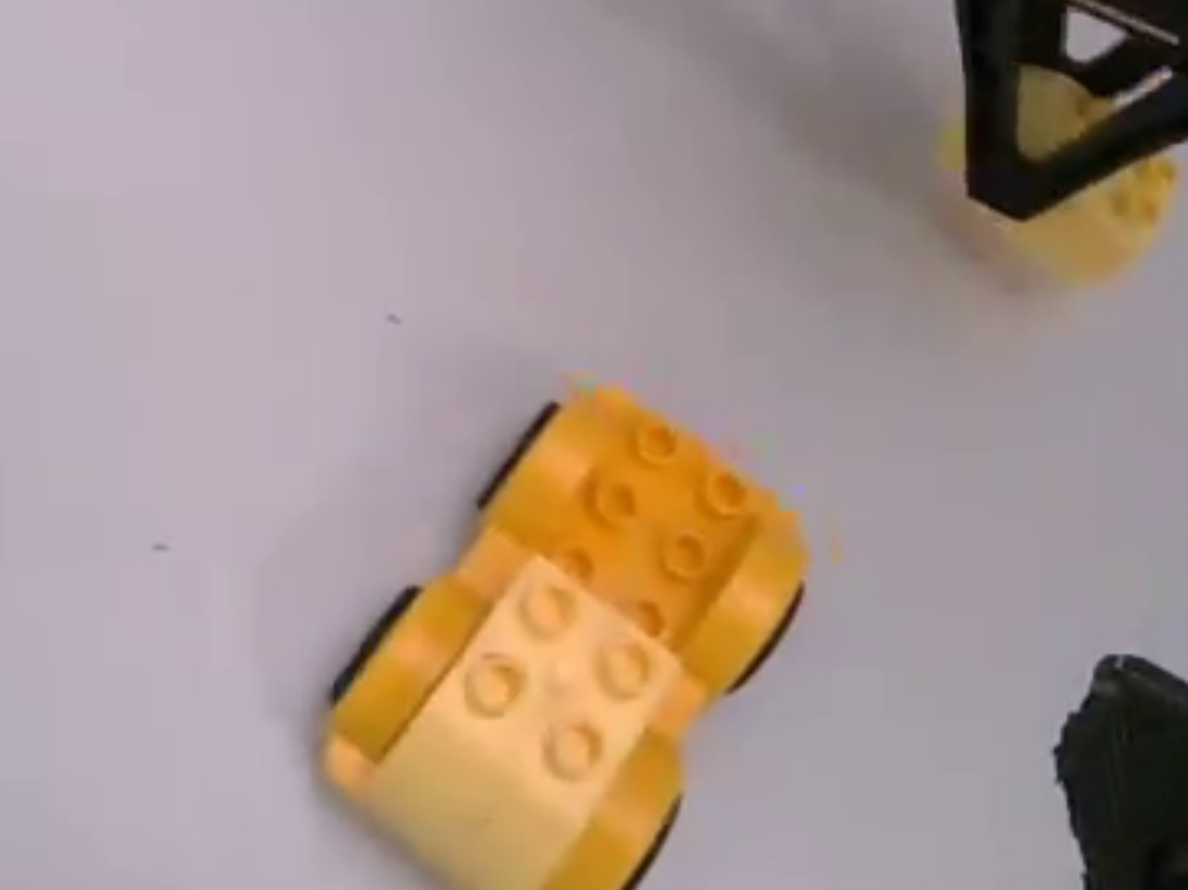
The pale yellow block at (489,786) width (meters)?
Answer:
Somewhere near 0.032m.
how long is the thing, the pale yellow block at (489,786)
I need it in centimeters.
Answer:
I'd put the pale yellow block at (489,786) at 5.1cm.
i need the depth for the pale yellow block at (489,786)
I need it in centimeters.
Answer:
Close to 20.6cm.
